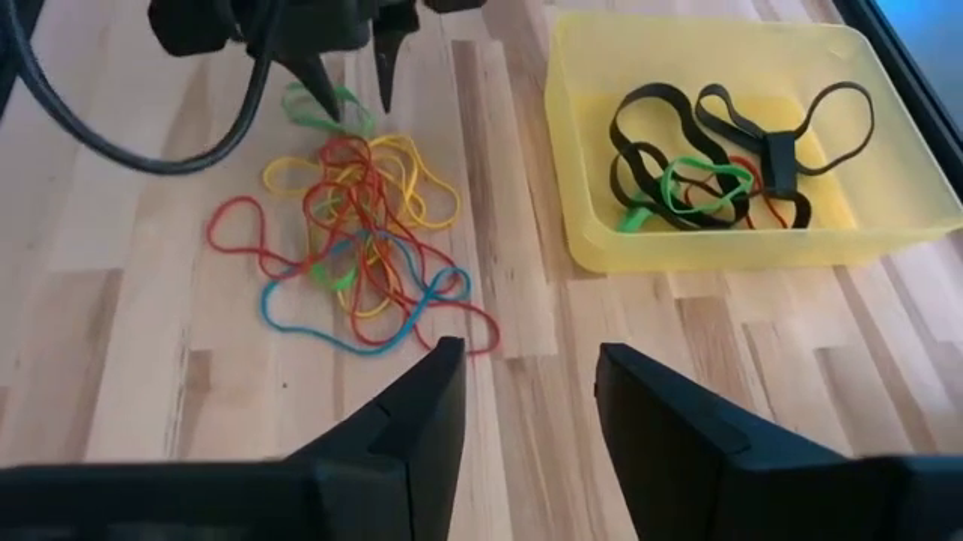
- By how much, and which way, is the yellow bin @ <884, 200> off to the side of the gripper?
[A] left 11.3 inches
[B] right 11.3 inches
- [B] right 11.3 inches
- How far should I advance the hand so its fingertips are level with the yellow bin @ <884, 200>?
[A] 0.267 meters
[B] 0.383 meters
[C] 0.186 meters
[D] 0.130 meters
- [A] 0.267 meters
